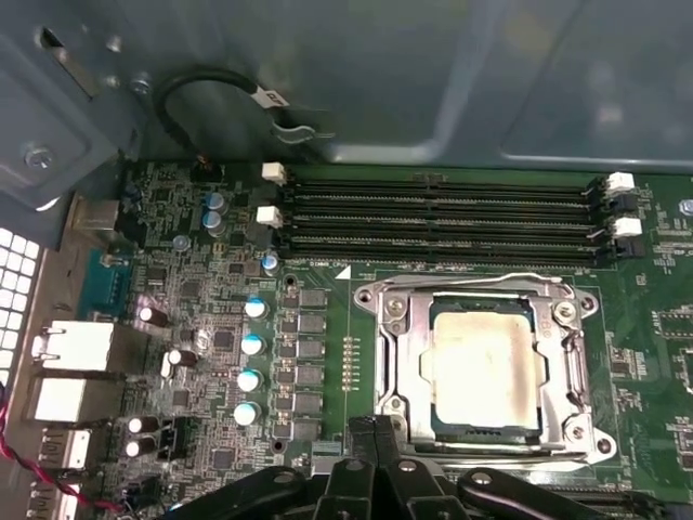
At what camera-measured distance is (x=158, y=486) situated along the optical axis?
0.162m

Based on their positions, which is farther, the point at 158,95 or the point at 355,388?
the point at 355,388

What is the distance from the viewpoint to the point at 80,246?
170 millimetres

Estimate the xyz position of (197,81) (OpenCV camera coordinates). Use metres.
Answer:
(-0.050, -0.063, 0.146)

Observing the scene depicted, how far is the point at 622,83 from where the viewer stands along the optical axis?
14.6 cm

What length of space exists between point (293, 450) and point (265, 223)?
0.295 ft

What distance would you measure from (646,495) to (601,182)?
12.3 centimetres

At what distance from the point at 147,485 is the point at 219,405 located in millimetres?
37

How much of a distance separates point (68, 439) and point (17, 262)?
0.215 ft

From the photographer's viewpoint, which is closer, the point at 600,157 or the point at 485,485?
the point at 485,485

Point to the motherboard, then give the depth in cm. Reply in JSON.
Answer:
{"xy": [325, 324], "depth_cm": 17.9}

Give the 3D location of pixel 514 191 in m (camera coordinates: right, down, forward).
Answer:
(0.077, -0.033, 0.193)

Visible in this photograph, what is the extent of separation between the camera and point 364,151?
0.197 meters

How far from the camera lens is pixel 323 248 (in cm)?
18.7

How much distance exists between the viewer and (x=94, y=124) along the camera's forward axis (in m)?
0.136

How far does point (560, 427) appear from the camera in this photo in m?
0.161

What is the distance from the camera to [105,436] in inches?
6.43

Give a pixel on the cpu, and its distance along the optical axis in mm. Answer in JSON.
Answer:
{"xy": [483, 365], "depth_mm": 166}
